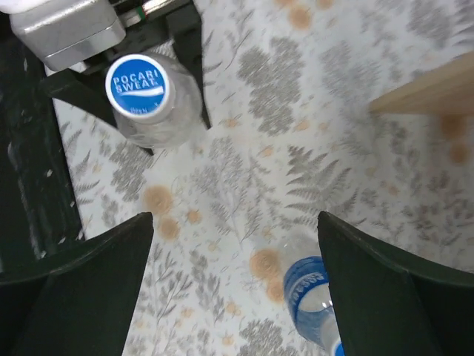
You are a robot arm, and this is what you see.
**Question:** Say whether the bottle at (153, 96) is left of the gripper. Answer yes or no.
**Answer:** yes

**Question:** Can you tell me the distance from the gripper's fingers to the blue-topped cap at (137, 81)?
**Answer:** roughly 0.080 m

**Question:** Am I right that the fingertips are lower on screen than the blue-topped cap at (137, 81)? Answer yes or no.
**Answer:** yes

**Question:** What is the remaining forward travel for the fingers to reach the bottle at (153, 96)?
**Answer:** roughly 0.034 m

